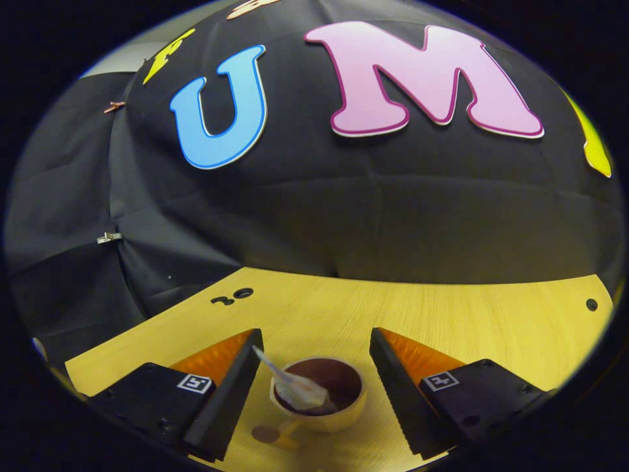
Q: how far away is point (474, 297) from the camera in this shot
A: 31.0 centimeters
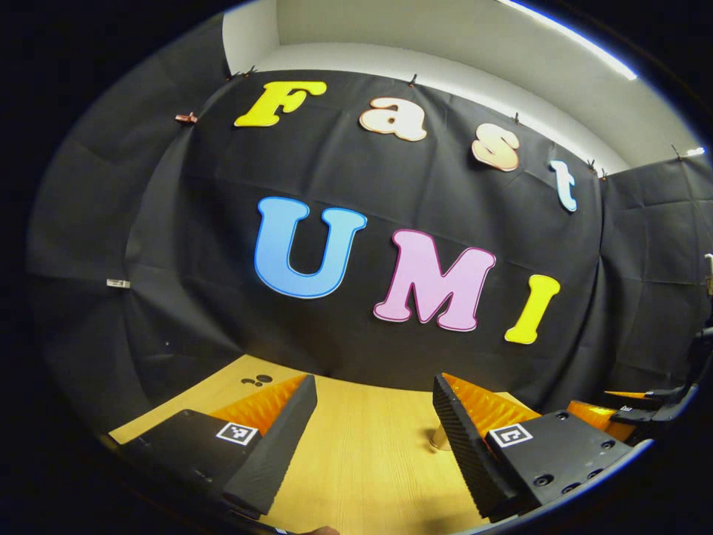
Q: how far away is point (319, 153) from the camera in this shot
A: 70.4 centimeters
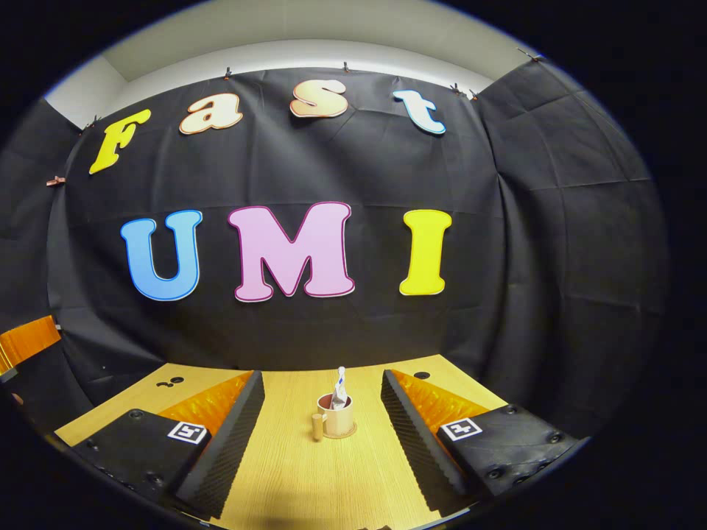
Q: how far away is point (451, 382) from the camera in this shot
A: 61.7 centimeters
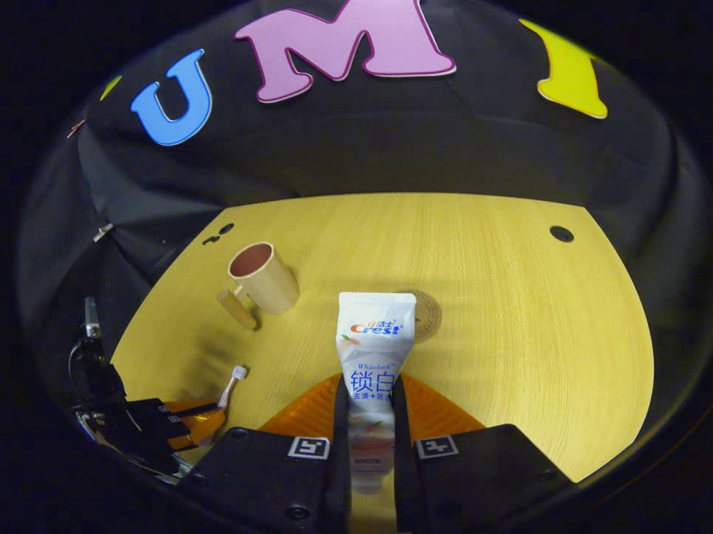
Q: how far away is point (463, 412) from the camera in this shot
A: 8.2 centimeters
